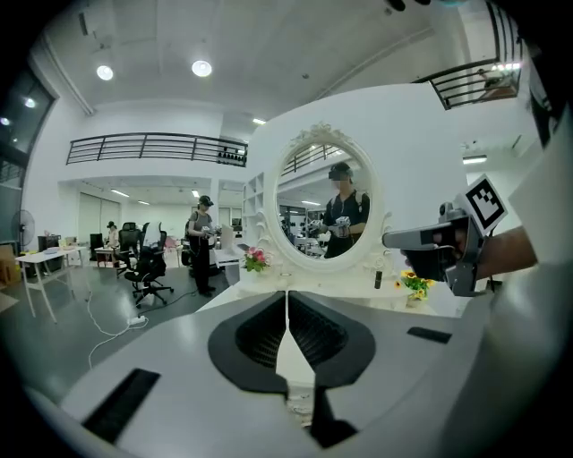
Operator: Give me the depth of pixel column 223, row 177. Use centimeters. Number only.
Robot: 348.9
Operator: What margin of depth does pixel column 321, row 284 have over pixel column 329, row 313? Use centimeters. Number only.
Robot: 47.8
Operator: Depth estimate for pixel column 209, row 156, please. Use centimeters. Number only.
Robot: 324.0
Operator: So how far away from us is pixel column 262, row 263 in this picture? Use centimeters. Number only.
Robot: 56.5
Operator: At what distance from the camera does pixel column 187, row 139 appear? Use centimeters. Number only.
Robot: 284.8
Operator: Pixel column 259, row 284 is how far from the camera? Use centimeters. Number only.
Robot: 56.0
Operator: How far would I have to move to get from pixel column 187, row 139 to pixel column 262, row 263 in a straight line? Use centimeters. Number only.
Robot: 433.9
